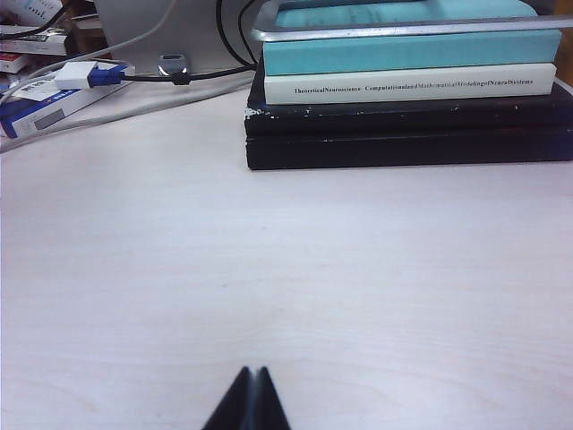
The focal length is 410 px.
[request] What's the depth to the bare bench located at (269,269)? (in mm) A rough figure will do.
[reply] 285 millimetres
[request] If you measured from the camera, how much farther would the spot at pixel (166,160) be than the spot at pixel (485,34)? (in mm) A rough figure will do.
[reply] 55 millimetres
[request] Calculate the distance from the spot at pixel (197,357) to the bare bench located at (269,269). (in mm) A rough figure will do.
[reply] 77 millimetres
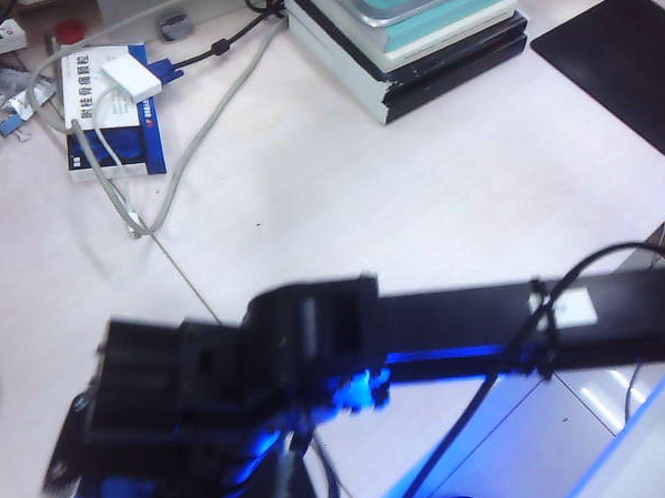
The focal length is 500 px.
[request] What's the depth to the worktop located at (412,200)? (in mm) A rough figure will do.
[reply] 616 millimetres
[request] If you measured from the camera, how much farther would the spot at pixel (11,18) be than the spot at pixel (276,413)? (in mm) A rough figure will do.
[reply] 355 millimetres
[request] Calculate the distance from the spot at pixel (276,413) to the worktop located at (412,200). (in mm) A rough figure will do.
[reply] 421 millimetres
